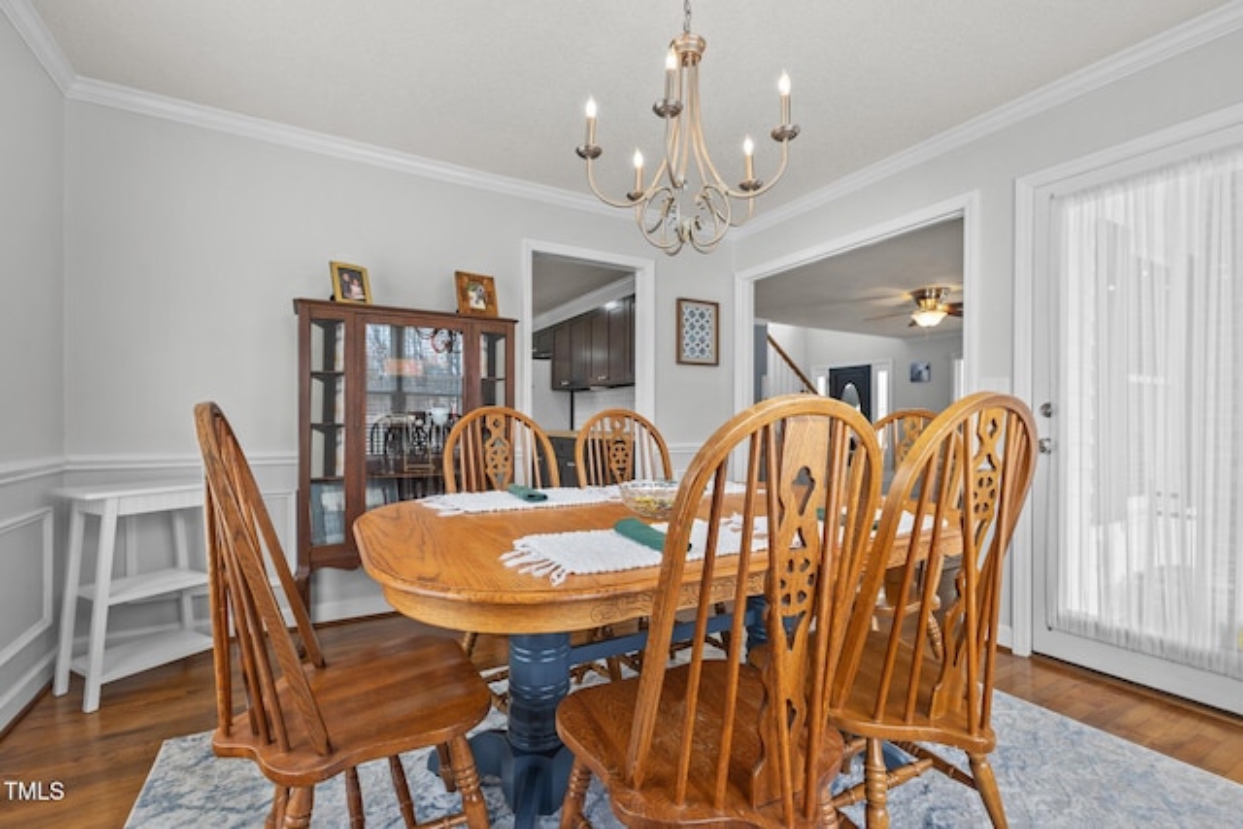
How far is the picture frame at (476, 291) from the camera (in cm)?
325.6
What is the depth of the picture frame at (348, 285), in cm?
291.2
